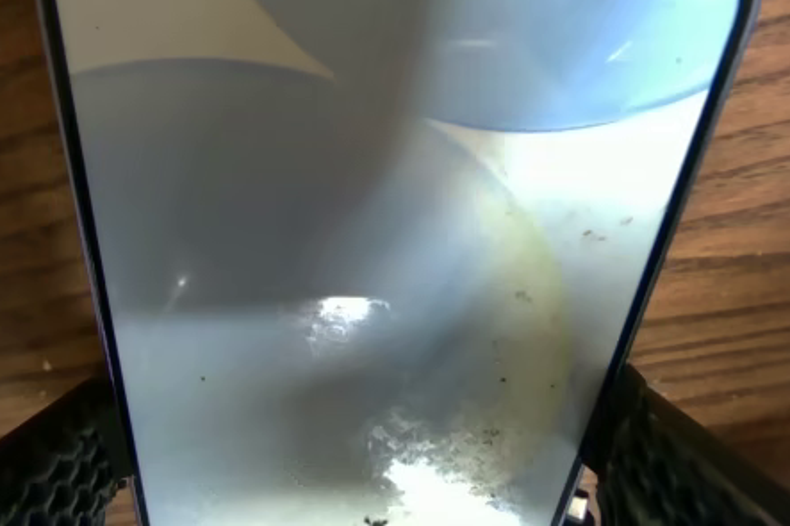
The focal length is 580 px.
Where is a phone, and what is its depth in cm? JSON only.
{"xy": [391, 91], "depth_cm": 6.7}
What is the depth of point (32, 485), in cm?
6.6
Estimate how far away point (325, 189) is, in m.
0.073
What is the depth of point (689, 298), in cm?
9.7
